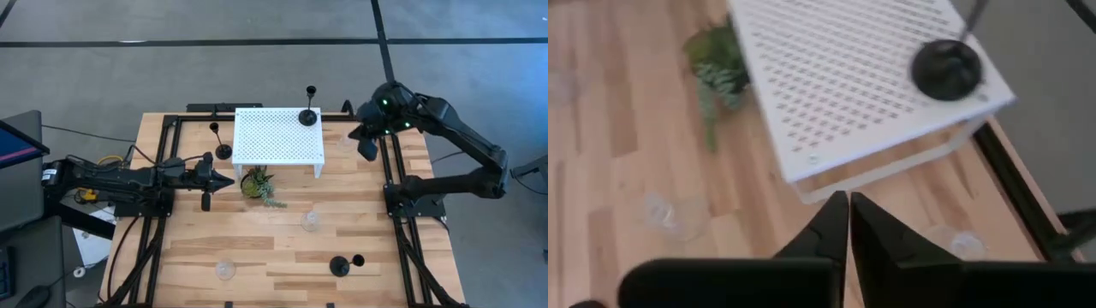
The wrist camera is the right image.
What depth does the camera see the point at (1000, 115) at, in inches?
Its depth is about 48.5in.
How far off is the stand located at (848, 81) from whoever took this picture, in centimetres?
I'd say 27.9cm.
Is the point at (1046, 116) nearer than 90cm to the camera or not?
nope
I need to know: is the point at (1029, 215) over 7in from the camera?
yep
